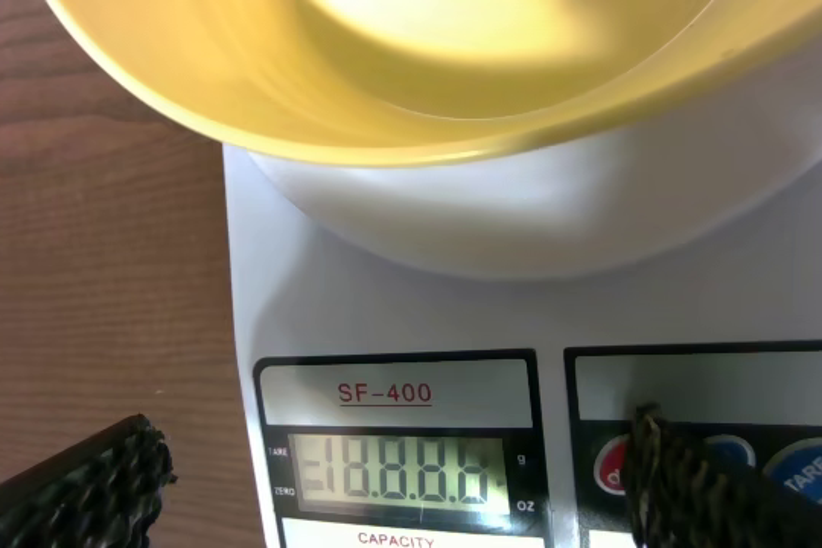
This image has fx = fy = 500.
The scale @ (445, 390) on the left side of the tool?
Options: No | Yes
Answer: No
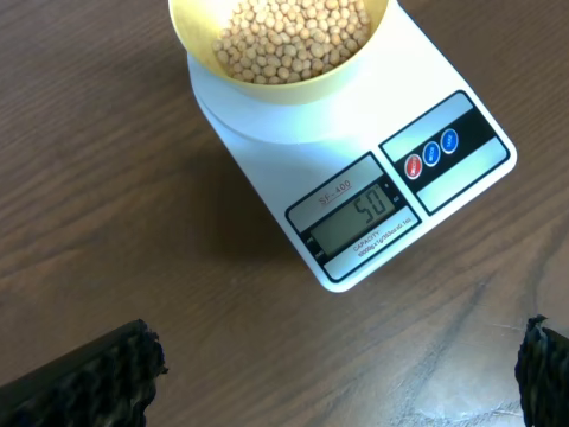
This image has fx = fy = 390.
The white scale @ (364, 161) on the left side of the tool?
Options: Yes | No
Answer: No
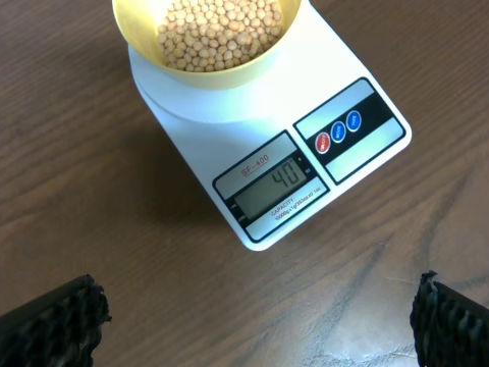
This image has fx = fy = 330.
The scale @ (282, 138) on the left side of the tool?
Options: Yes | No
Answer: No
